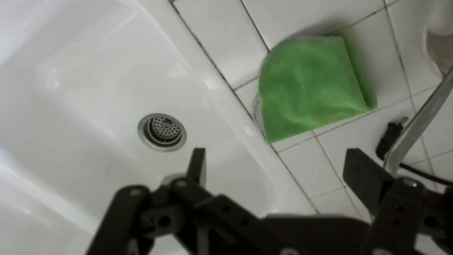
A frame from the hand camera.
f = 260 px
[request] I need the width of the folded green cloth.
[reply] I'd put it at 10.6 cm.
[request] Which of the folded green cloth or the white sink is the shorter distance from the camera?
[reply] The folded green cloth sits closer.
